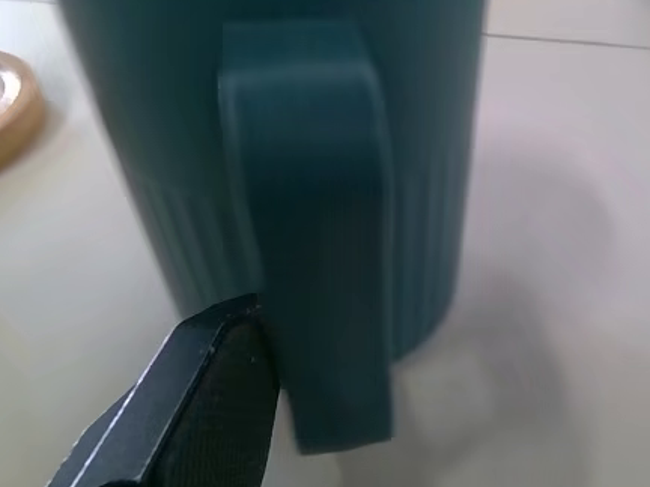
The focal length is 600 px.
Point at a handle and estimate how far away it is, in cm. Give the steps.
Position in the image: (318, 241)
Edge pixels: (258, 241), (389, 222)
Span in pixels = sqrt((389 - 258)**2 + (241 - 222)**2) = 132 px
Real span ~ 1.6 cm
Depth = focal length * real span / span in pixels = 600 * 1.6 / 132 = 7.3 cm
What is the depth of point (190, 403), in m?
0.064
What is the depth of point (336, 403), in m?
0.097
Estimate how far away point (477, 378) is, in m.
0.126
